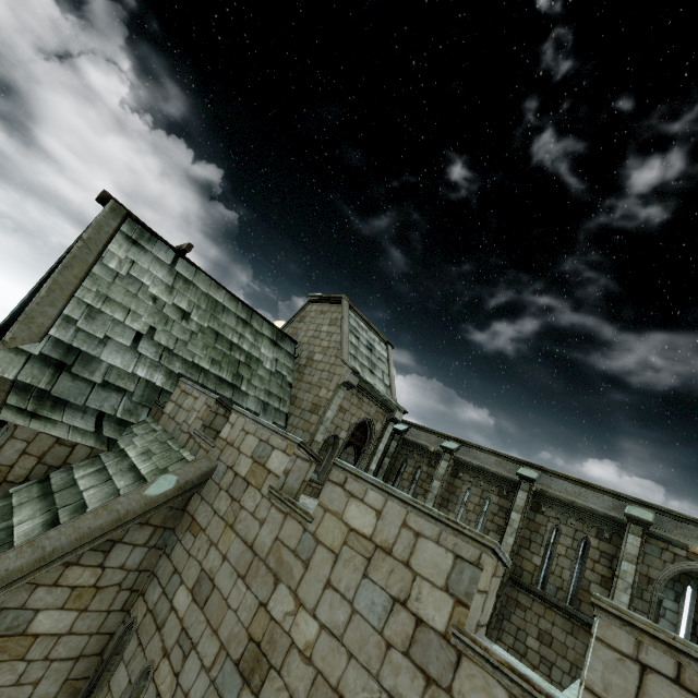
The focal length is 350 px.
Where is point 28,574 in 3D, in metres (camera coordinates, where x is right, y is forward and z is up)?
(-4.53, 4.94, -3.19)

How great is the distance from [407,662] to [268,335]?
12.9m

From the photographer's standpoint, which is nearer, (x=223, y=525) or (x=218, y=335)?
(x=223, y=525)

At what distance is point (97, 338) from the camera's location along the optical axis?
30.1ft

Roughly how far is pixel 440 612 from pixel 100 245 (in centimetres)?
1182

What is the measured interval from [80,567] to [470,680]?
5875mm

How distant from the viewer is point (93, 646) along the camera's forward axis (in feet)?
19.0

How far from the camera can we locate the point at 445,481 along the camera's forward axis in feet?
56.0

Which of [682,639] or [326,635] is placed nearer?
[682,639]

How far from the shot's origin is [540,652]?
1230 centimetres

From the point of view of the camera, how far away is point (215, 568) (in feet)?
17.8

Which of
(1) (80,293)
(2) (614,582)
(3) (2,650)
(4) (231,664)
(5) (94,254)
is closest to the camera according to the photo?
(4) (231,664)

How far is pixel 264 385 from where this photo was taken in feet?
45.1

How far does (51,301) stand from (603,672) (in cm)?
1154

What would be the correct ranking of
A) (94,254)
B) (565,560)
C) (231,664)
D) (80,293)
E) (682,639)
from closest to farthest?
(682,639) < (231,664) < (80,293) < (94,254) < (565,560)

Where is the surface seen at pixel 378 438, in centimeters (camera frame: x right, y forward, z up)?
(135, 1572, -405)

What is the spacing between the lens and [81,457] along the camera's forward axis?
7.66 metres

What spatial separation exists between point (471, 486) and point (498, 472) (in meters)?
1.49

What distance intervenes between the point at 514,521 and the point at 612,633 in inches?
534

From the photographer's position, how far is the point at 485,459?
655 inches

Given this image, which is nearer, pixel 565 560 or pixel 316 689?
pixel 316 689

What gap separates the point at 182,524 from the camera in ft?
21.1

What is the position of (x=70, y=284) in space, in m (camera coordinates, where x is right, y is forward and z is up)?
(-7.22, 9.04, 1.68)
